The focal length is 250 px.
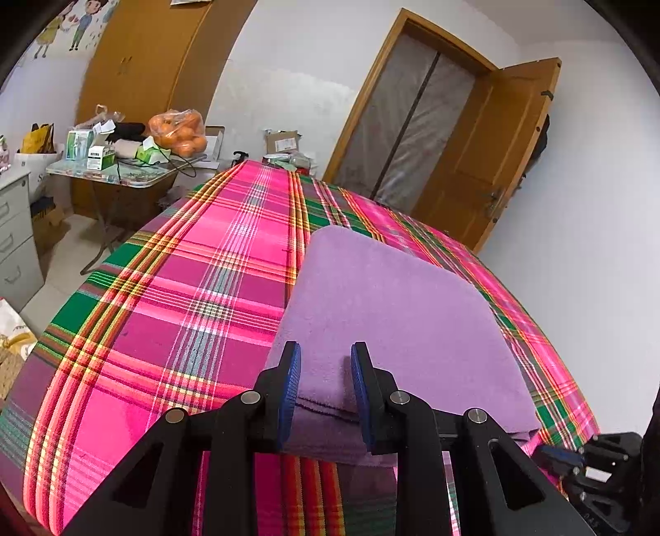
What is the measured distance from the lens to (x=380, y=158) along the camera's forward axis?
6.095 feet

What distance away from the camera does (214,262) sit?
0.708ft

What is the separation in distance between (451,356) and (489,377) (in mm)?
42

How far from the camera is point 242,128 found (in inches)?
56.96

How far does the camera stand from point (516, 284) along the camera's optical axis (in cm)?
106.9

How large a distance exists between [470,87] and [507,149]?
3.640ft

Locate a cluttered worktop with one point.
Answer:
(120, 175)

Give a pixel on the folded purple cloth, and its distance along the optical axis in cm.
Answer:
(396, 313), 16.8 cm

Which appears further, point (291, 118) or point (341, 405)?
point (291, 118)

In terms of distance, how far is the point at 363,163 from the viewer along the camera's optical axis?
187.3 cm

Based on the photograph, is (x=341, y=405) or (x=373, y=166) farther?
(x=373, y=166)

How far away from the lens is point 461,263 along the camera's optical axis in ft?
1.830

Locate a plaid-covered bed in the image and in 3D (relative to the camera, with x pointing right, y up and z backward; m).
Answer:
(173, 313), at (-0.108, -0.021, -0.154)

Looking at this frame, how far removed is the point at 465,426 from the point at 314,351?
3.39 inches

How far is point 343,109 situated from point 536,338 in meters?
1.675

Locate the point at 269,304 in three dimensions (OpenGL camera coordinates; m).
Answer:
(-0.047, -0.017, -0.202)

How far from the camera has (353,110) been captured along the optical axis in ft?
4.630

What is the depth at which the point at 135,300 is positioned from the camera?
14.5 cm

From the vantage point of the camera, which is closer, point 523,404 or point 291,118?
point 523,404

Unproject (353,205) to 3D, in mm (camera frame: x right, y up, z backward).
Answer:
(57, 179, -563)
